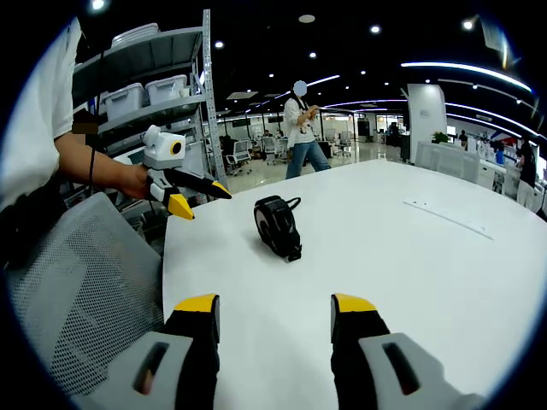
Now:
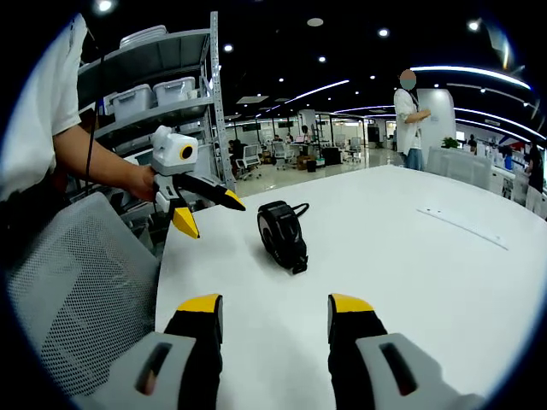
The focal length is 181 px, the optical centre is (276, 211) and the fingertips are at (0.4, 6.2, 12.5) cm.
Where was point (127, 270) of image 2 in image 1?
[132, 267]
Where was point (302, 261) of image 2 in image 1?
[296, 250]
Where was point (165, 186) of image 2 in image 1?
[158, 178]
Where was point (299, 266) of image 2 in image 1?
[294, 254]
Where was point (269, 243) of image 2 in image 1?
[266, 234]
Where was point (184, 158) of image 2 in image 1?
[174, 153]
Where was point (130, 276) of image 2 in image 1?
[135, 273]
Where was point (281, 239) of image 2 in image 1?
[277, 230]
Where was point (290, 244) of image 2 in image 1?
[285, 235]
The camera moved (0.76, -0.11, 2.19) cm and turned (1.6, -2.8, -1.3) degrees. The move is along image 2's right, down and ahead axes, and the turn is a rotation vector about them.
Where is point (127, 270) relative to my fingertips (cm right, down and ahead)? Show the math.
Same point in image 1: (132, 267)
Lens distortion: too large to triangulate
Depth by eye ≈ 20.1 cm
Right of the camera ≈ -23.1 cm
Down from the camera ≈ 9.2 cm
From the fingertips = (right, down, depth) − fingertips = (-23.1, 9.2, 20.1) − (0.4, 6.2, 12.5) = (-23.5, 3.0, 7.6) cm
Between the fingers? no
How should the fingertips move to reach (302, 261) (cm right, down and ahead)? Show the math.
Same point in image 1: (296, 250)
Lens distortion: small
With the camera's turn undone = (296, 250) rotated by (-1.6, 2.8, 1.3) degrees = (304, 256)
Disparity in y = 256 − 261 = -5 px, too small to triangulate
Depth by eye ≈ 24.3 cm
Right of the camera ≈ 3.6 cm
Down from the camera ≈ 7.0 cm
From the fingertips = (right, down, depth) − fingertips = (3.6, 7.0, 24.3) − (0.4, 6.2, 12.5) = (3.2, 0.8, 11.8) cm
Between the fingers? no
